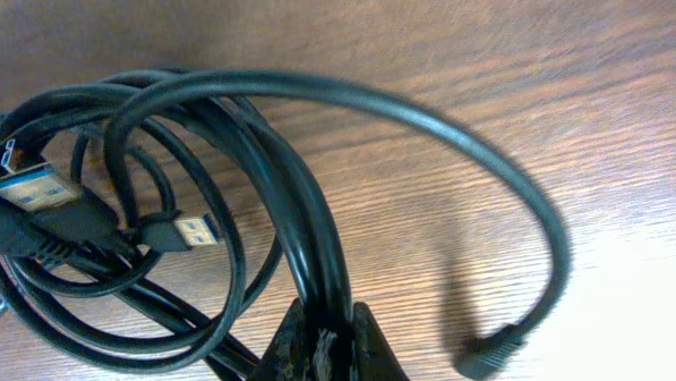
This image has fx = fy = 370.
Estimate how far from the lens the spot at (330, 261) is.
Depth: 8.5 cm.
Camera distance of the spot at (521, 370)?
Around 16.4 cm.
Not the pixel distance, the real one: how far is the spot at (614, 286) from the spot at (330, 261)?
That's roughly 14.2 cm.
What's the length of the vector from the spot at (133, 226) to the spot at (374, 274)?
Around 10.7 cm, point to point.
